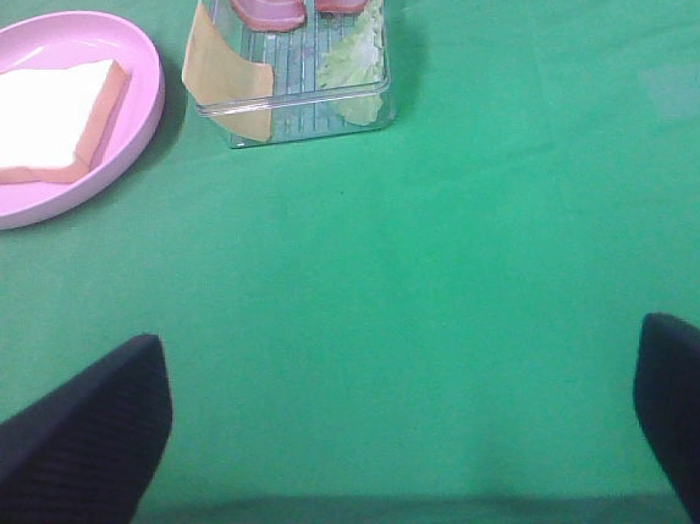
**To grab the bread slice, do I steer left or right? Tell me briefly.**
Going by the photo, left.

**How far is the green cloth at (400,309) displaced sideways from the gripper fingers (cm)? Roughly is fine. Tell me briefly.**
Probably 1 centimetre to the right.

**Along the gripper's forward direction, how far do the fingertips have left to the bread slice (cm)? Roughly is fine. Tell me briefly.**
Roughly 35 centimetres ahead of the tips.

